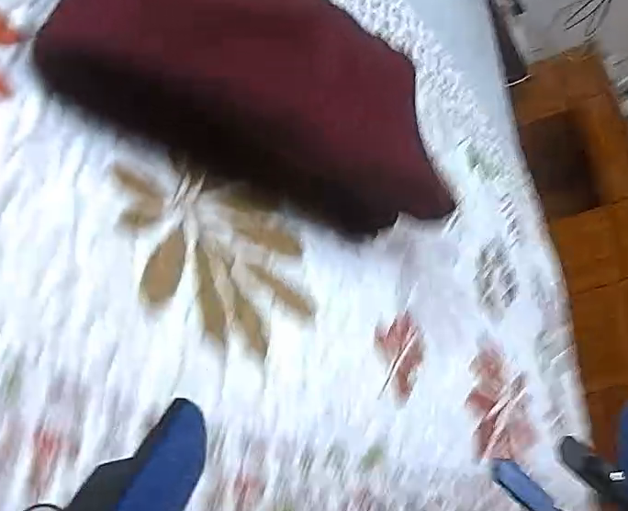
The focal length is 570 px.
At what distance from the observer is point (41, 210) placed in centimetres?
17.7

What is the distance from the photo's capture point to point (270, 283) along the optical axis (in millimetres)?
276

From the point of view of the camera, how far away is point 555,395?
62.6cm

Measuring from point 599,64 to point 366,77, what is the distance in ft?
7.556

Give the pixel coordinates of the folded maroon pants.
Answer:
[240, 62]

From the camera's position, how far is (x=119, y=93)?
22.3cm

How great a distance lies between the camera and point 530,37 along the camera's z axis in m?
2.213

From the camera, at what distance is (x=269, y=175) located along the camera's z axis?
0.303 m

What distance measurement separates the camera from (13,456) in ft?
0.451

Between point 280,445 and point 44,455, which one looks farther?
point 280,445

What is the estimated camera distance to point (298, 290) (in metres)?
0.294

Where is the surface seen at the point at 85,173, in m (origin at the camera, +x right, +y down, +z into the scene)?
(-0.088, -0.030, 0.199)

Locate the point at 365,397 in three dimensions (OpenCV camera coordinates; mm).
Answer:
(28, 81, 311)

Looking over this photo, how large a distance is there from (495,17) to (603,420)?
1.420 m

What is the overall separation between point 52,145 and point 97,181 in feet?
0.078

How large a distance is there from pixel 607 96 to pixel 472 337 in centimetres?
208.4

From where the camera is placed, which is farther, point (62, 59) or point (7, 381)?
point (62, 59)

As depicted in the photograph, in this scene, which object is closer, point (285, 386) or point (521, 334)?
point (285, 386)
